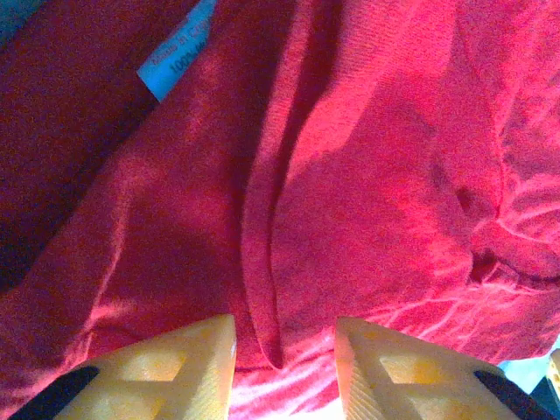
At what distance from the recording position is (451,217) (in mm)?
139

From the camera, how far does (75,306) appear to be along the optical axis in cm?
8.7

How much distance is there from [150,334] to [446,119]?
135 millimetres

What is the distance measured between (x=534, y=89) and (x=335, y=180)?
0.127 metres

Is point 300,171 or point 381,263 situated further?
point 381,263

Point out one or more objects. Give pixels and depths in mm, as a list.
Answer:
- blue label (176, 52): 77 mm

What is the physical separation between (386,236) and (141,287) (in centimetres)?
9.0

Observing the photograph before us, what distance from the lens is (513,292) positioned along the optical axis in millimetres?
274

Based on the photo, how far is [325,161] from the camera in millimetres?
107

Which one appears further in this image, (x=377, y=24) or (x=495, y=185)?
(x=495, y=185)

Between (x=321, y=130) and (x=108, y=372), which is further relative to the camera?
(x=321, y=130)

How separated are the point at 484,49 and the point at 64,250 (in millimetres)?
159

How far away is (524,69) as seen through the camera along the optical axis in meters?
0.151

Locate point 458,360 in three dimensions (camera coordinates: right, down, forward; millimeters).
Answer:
(35, 30, 67)

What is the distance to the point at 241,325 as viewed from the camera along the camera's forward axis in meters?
0.115

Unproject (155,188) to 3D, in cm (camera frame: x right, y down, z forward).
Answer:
(-3.1, -0.5, 8.6)

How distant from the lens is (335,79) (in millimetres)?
88

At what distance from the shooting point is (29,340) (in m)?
0.087
